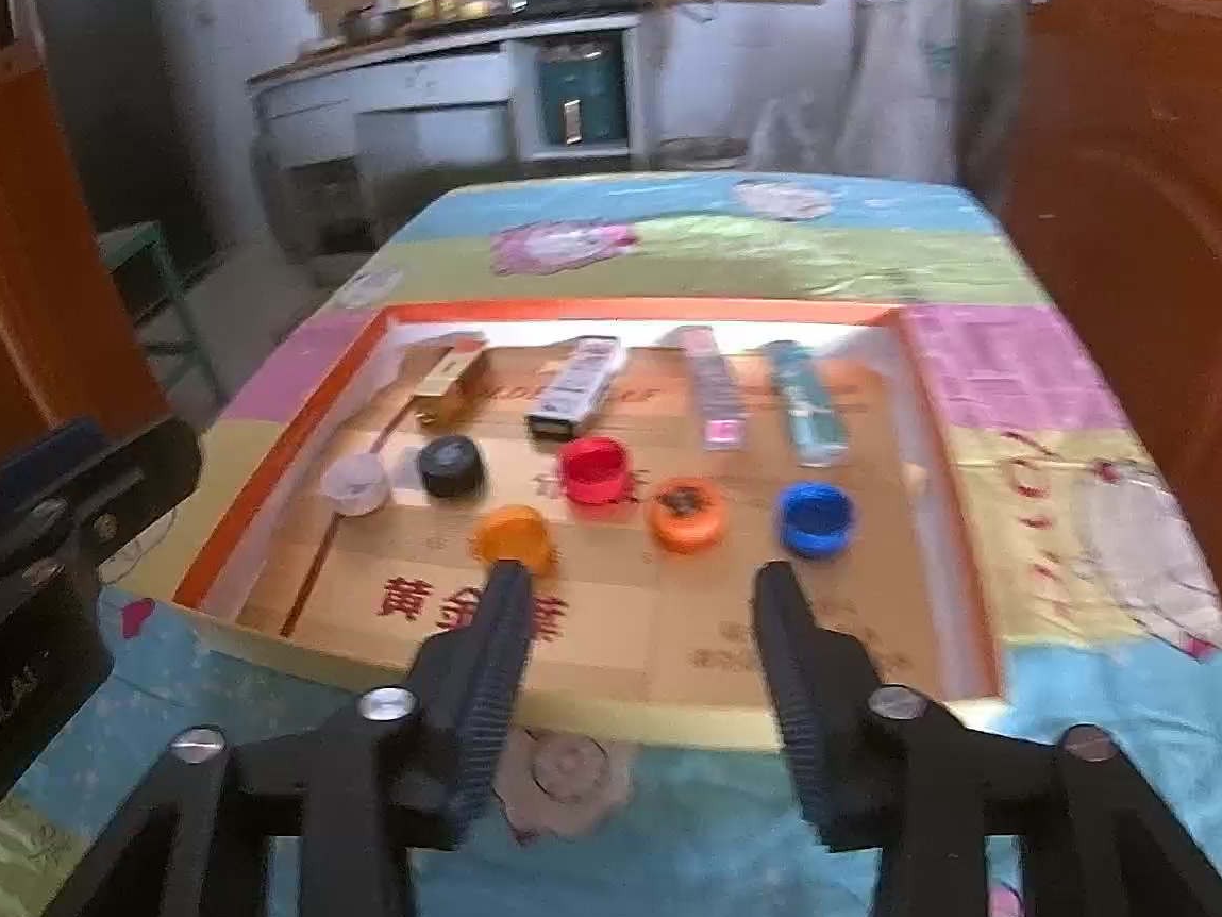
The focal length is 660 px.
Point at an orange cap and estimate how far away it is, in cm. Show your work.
Location: (687, 506)
Edges: (647, 515), (725, 515)
Apparent size = 725 - 647 = 78 px
True size: about 3.0 cm
Depth = focal length * true size / apparent size = 660 * 3.0 / 78 = 25.4 cm
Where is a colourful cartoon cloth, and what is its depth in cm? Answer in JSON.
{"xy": [634, 900], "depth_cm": 15.0}
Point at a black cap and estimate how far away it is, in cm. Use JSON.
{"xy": [450, 464], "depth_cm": 27.6}
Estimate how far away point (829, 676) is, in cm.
8.3
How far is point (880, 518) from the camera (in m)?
0.256
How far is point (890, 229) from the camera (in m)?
0.498
